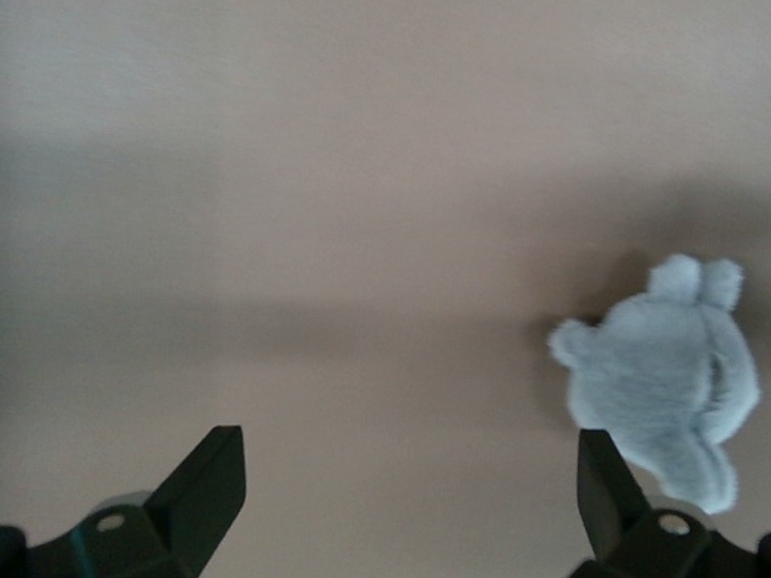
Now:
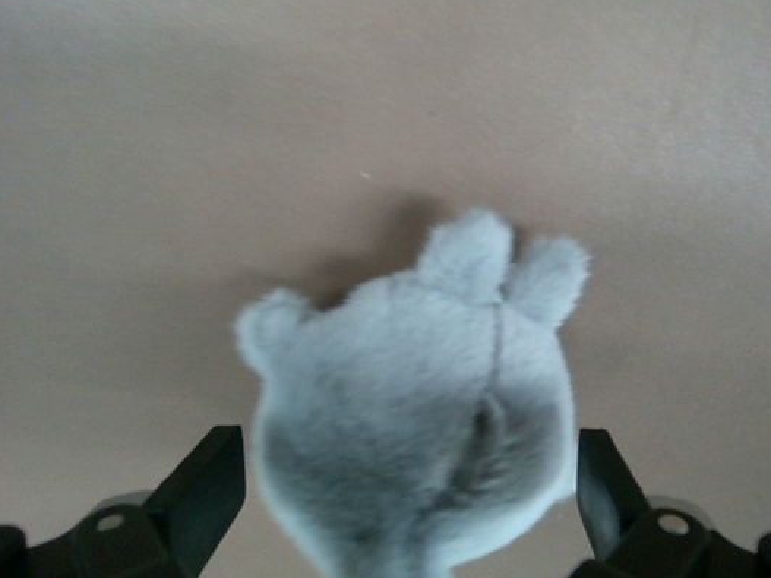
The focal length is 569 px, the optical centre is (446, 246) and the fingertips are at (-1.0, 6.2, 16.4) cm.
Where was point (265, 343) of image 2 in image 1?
[573, 349]
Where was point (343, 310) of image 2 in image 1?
[614, 322]
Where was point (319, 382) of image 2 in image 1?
[621, 361]
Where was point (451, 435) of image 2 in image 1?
[703, 374]
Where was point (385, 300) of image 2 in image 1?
[639, 312]
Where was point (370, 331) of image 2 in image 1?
[638, 330]
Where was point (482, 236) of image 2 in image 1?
[683, 268]
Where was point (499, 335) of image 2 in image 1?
[704, 319]
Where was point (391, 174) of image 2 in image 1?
[607, 242]
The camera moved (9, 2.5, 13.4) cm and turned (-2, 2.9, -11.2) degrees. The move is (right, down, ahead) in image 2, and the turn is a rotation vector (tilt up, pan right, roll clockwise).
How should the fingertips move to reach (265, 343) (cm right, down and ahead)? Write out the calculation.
Same point in image 1: (573, 349)
Lens distortion: small
Corrected for the turn = (573, 349) rotated by (2, -2.9, 11.2) degrees = (522, 347)
Shift in x = 522 - 265 = 257 px
Pixels from centre = 522 - 446 = 76 px
Depth = (focal length · move right - pixels from centre · move ahead) / shift = (569 · 9 - 76 · 13.4) / 257 = (5121 - 1018.4) / 257 = 4102.6 / 257 = 16.0 cm
Right of the camera = (x - centre x) · depth / focal length = (265 - 446) · 16.0 / 569 = -5.1 cm
Down from the camera = (y - centre y) · depth / focal length = (343 - 246) · 16.0 / 569 = 2.7 cm
From the fingertips = (right, down, depth) - fingertips = (-5.1, 2.7, 16.0) - (-1.0, 6.2, 16.4) = (-4.1, -3.5, -0.4) cm
If I closed now, would that point be between the fingertips? no
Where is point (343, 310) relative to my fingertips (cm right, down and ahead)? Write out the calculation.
Same point in image 1: (614, 322)
Lens distortion: small
Corrected for the turn = (614, 322) rotated by (2, -2.9, 11.2) degrees = (567, 329)
Shift in x = 567 - 343 = 224 px
Pixels from centre = 567 - 446 = 121 px
Depth = (focal length · move right - pixels from centre · move ahead) / shift = (569 · 9 - 121 · 13.4) / 224 = (5121 - 1621.4) / 224 = 3499.6 / 224 = 15.6 cm
Right of the camera = (x - centre x) · depth / focal length = (343 - 446) · 15.6 / 569 = -2.8 cm
Down from the camera = (y - centre y) · depth / focal length = (310 - 246) · 15.6 / 569 = 1.8 cm
From the fingertips = (right, down, depth) - fingertips = (-2.8, 1.8, 15.6) - (-1.0, 6.2, 16.4) = (-1.8, -4.4, -0.8) cm
If I closed now, would that point be between the fingertips? no
